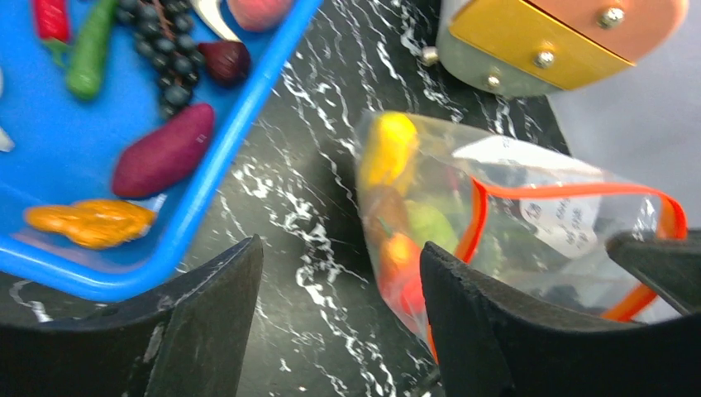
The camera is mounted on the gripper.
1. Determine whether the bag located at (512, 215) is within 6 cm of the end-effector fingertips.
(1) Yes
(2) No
2
